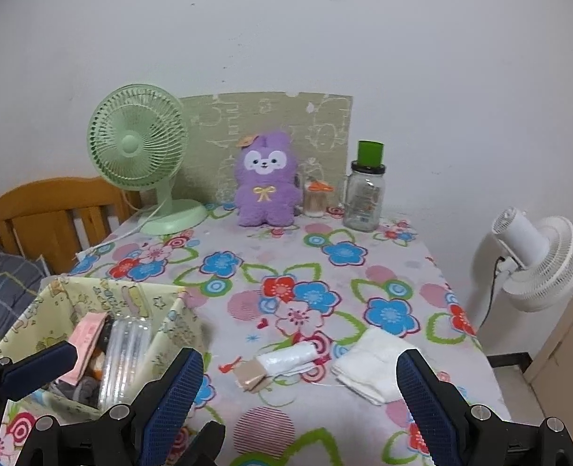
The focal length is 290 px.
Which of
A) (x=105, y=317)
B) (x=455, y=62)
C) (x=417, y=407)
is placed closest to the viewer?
(x=417, y=407)

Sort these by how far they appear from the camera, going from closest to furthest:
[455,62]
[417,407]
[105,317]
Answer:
[417,407] → [105,317] → [455,62]

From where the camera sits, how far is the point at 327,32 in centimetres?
56.3

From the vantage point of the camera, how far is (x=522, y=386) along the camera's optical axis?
0.898 meters

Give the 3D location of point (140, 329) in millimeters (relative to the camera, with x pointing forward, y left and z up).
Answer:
(237, 139, -86)

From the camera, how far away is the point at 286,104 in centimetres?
65.2

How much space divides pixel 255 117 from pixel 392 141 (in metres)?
0.342

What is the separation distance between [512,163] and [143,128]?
92.6 centimetres

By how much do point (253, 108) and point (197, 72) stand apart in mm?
176

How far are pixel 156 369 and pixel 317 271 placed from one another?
1.068ft

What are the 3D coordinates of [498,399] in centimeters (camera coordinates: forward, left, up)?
(23.1, -25.3, -18.7)

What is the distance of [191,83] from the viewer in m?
0.636

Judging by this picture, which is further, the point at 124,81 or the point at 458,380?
the point at 124,81

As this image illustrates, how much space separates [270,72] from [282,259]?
450mm

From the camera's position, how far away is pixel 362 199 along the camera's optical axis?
590 mm

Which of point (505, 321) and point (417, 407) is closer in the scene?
point (417, 407)

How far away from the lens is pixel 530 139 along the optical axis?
594mm

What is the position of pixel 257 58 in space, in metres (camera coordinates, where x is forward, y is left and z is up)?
(0.605, 0.072, 0.423)

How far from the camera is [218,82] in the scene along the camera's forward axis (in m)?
0.634

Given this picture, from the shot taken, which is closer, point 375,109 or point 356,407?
point 356,407

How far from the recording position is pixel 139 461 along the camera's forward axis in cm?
5.3

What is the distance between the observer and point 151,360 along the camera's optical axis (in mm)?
191

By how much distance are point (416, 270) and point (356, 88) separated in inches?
17.48
